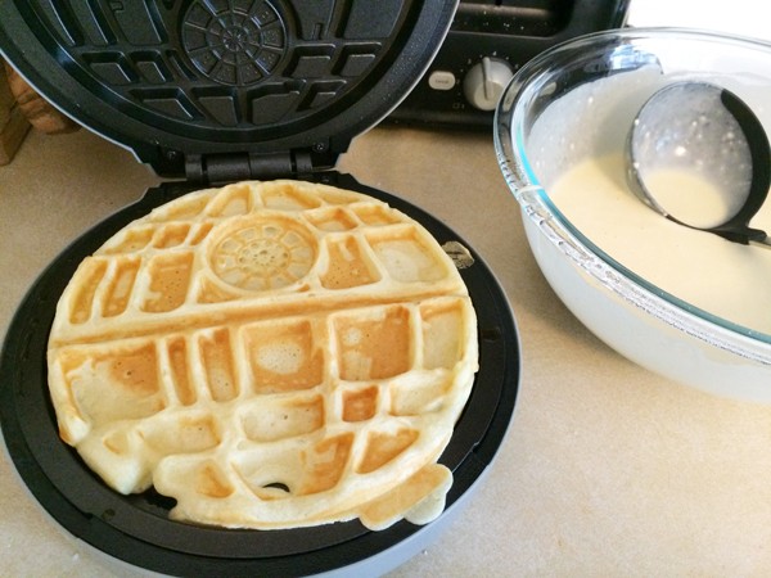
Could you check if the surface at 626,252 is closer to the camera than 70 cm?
yes
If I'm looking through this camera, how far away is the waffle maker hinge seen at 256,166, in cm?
53 cm
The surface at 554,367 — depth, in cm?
53 cm
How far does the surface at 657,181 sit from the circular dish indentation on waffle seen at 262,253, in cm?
23 cm
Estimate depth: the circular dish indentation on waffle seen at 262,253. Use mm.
500 mm
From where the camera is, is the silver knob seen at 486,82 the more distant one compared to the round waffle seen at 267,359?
yes
